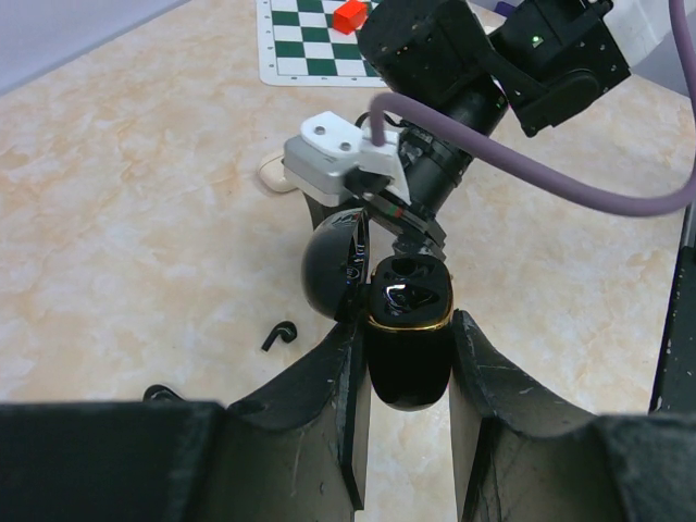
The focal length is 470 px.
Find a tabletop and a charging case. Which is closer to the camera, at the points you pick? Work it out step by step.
Tabletop: at (103, 218), depth ~ 42.1 cm
Charging case: at (408, 326), depth ~ 10.9 cm
Comparison: 10.9 < 42.1
Closer to the camera: charging case
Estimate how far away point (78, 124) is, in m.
0.48
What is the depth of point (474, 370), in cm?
9.5
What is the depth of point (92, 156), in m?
0.46
